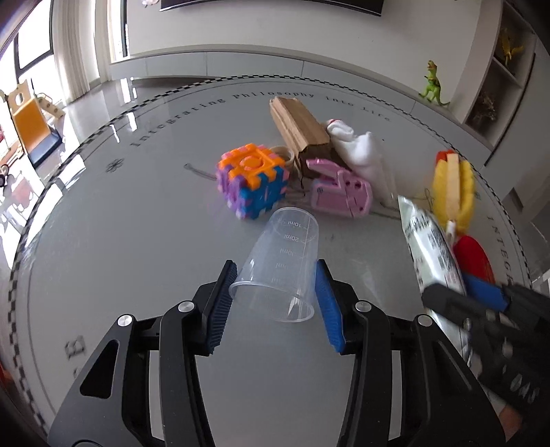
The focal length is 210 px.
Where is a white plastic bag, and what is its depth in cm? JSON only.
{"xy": [361, 151], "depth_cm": 14.7}
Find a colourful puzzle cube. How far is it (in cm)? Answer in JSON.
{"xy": [253, 186], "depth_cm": 13.3}
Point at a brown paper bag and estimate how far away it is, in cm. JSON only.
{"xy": [299, 131], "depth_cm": 16.0}
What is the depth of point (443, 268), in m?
0.10
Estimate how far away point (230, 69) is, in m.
1.06
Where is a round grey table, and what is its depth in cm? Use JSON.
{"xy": [138, 241], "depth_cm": 13.7}
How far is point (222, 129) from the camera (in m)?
0.24
